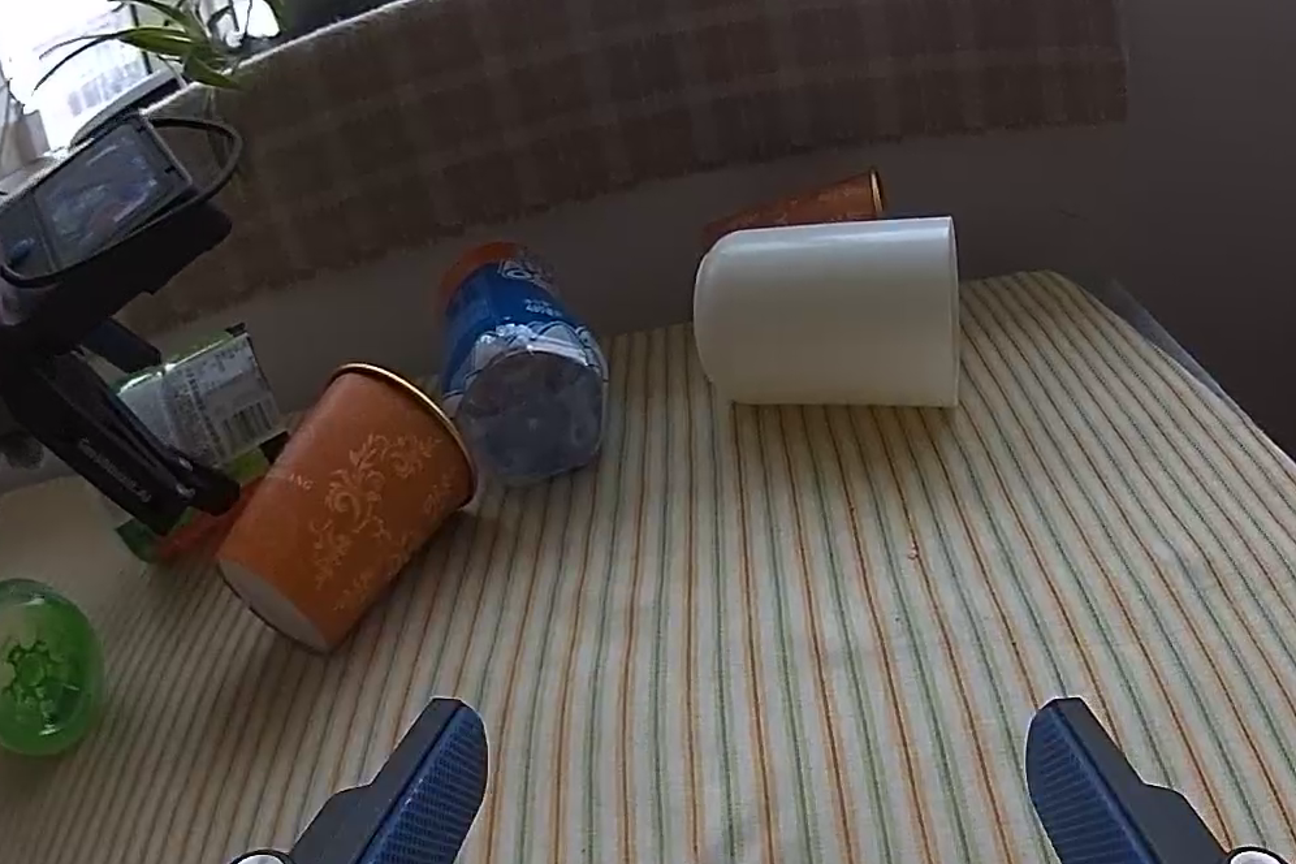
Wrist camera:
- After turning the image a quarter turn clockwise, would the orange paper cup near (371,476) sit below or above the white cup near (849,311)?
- Above.
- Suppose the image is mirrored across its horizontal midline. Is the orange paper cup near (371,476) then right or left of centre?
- Left.
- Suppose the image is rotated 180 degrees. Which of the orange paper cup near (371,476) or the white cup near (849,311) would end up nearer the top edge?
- The orange paper cup.
